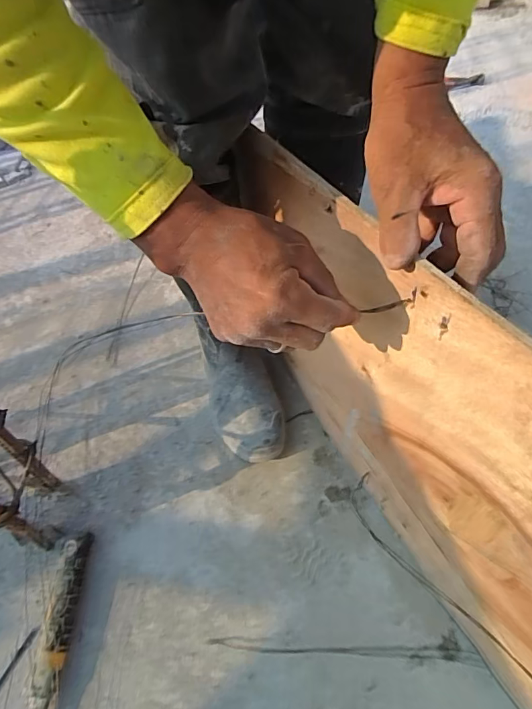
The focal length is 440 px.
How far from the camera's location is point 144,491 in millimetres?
596

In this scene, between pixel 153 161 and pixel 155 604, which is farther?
pixel 155 604

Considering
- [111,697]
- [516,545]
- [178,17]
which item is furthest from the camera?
[111,697]

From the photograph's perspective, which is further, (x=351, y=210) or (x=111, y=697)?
(x=111, y=697)

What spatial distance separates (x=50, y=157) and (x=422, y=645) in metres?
0.567

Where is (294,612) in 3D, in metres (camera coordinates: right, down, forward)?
(0.031, 0.289, 0.507)

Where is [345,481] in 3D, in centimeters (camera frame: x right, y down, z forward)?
(10.3, 16.7, 58.9)

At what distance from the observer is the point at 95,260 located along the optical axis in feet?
2.867

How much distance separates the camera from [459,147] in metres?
0.251

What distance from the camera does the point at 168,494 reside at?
0.593 m

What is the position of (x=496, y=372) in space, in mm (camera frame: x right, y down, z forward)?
(133, 10, 262)

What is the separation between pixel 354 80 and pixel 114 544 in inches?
23.81

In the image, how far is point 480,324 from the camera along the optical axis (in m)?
0.253

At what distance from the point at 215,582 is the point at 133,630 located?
0.103 m

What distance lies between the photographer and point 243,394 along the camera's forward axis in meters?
0.608

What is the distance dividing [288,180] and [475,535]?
34.0 cm

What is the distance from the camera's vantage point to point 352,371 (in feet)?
1.462

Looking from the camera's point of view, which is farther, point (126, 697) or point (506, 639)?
point (126, 697)

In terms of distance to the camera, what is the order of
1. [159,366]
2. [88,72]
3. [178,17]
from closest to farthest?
1. [88,72]
2. [178,17]
3. [159,366]

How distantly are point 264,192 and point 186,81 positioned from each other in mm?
132

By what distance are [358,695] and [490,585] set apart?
0.192m

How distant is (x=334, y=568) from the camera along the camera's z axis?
20.75 inches

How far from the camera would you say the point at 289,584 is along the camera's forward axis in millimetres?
524
